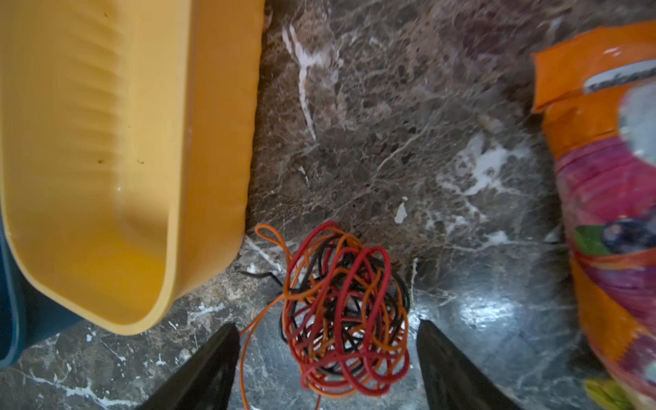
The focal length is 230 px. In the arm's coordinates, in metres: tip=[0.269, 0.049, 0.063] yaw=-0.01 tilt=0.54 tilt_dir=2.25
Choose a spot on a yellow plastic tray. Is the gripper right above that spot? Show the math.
Yellow plastic tray: pixel (128, 80)
Going straight down, the gripper lands at: (355, 284)
Gap right in the image ≈ -0.189 m
Gap up in the image ≈ 0.141 m
Image right, in the arm's axes = (cos(yaw), sin(yaw)) = (cos(-0.01), sin(-0.01)) = (1.000, -0.010)
Image up, in the arm's axes = (-sin(yaw), cos(yaw)) = (0.010, 1.000)
Move = gap right × image right + gap up × image up = -0.189 × (1.000, -0.010) + 0.141 × (0.010, 1.000) = (-0.188, 0.143) m
Target = tip + move = (0.269, 0.049) + (-0.188, 0.143) = (0.081, 0.192) m
Distance to move = √((-0.188)² + 0.143²) = 0.236 m
Lined up (within 0.02 m)? 0.236 ≥ 0.02, so no
